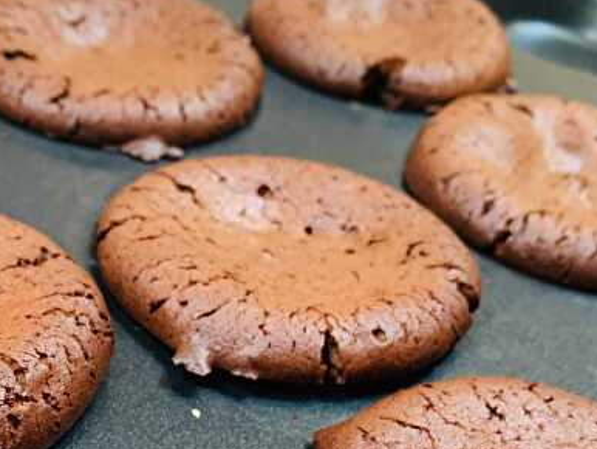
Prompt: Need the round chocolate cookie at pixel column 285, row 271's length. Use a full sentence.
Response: Along its longest axis, the round chocolate cookie at pixel column 285, row 271 measures 7.4 centimeters.

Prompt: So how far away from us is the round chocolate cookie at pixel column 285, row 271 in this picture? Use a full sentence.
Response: In this image, the depth of the round chocolate cookie at pixel column 285, row 271 is roughly 30.8 centimeters.

